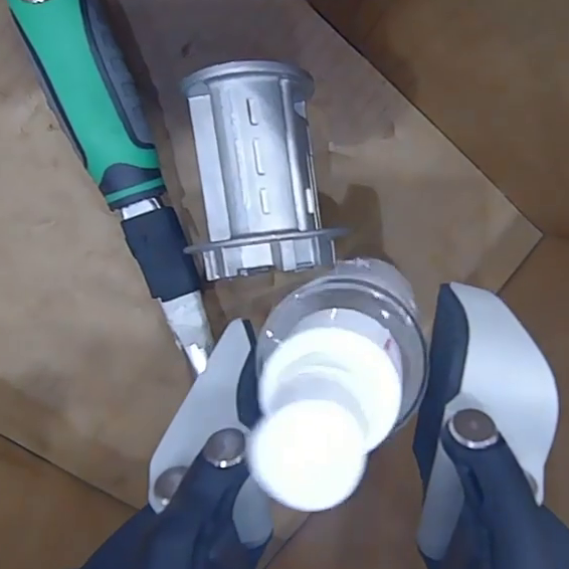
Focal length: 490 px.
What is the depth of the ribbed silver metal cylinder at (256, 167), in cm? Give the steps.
True span ≈ 6.5 cm
Edge pixels: (244, 61), (268, 271)
Span in pixels = √((268 − 244)² + (271 − 61)²) = 211 px
Distance = focal length × true span ÷ span in pixels = 490 × 6.5 ÷ 211 = 15.1 cm
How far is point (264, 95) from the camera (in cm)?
14.9
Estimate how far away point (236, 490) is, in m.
0.082
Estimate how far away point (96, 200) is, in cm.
19.0
